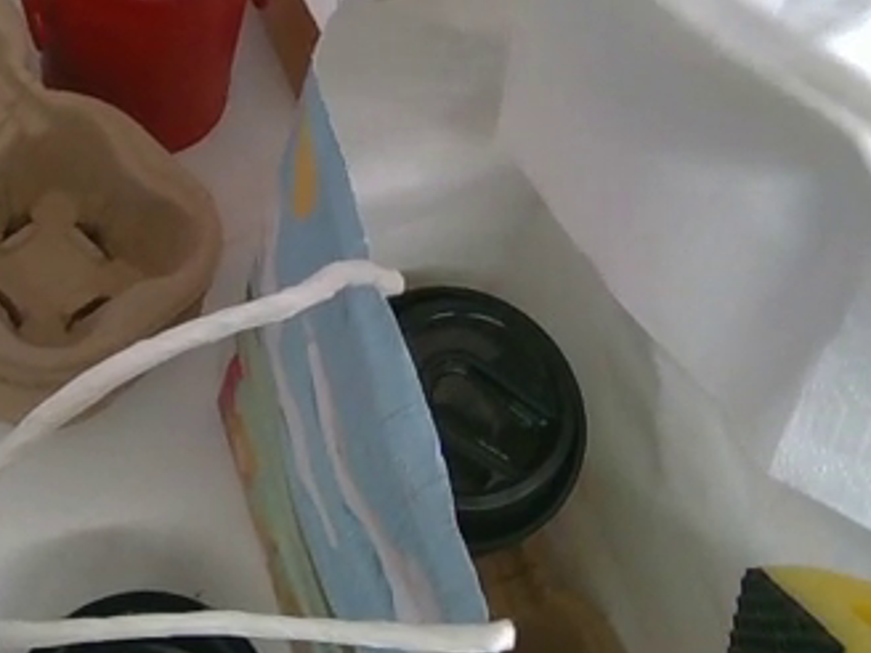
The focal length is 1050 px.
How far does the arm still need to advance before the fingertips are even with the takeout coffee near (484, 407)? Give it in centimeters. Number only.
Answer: 21.0
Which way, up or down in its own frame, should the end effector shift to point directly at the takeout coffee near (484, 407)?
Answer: down
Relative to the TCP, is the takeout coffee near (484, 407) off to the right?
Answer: Yep
